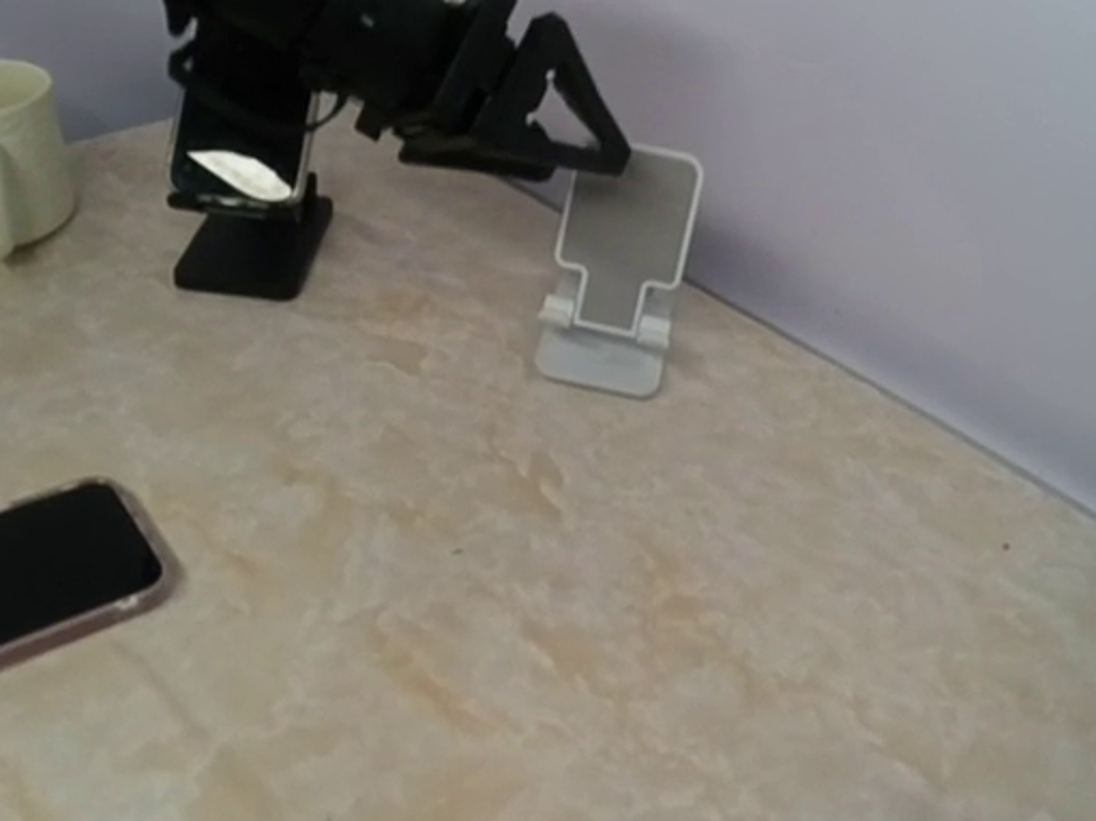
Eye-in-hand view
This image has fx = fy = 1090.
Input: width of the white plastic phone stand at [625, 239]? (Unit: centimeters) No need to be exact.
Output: about 7 cm
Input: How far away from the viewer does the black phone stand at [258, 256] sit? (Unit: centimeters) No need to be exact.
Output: about 60 cm
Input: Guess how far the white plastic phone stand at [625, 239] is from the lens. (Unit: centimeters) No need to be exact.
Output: about 55 cm
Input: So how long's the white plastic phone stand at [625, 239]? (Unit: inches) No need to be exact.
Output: about 5 in
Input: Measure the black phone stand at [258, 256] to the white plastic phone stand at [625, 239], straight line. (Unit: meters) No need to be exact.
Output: about 0.21 m
